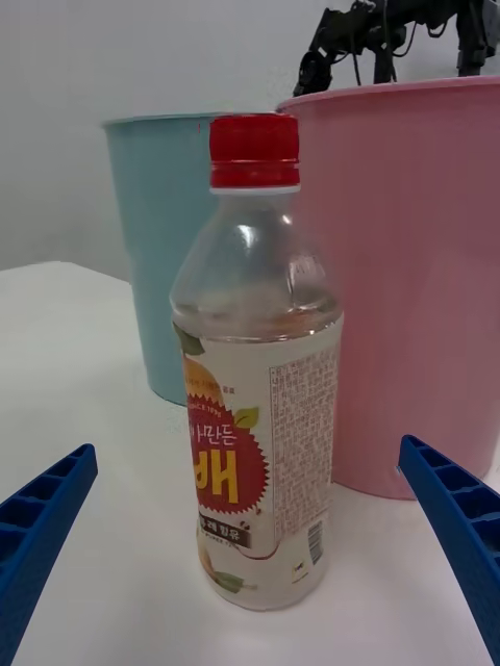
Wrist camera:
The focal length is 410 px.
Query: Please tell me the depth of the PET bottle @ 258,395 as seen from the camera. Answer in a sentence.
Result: By my estimate, the PET bottle @ 258,395 is 143 mm from the camera.
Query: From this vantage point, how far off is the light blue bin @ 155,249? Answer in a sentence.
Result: The light blue bin @ 155,249 appears at a camera distance of 294 mm.
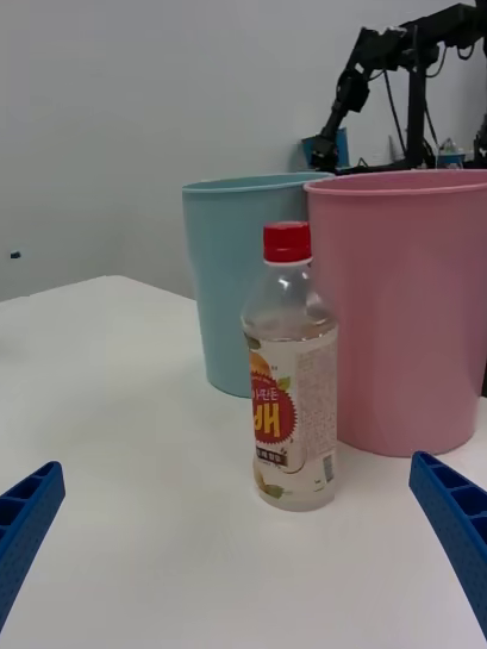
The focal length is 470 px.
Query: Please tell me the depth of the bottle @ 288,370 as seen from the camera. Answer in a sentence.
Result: By my estimate, the bottle @ 288,370 is 306 mm from the camera.
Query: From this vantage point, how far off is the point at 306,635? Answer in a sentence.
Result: The point at 306,635 appears at a camera distance of 255 mm.
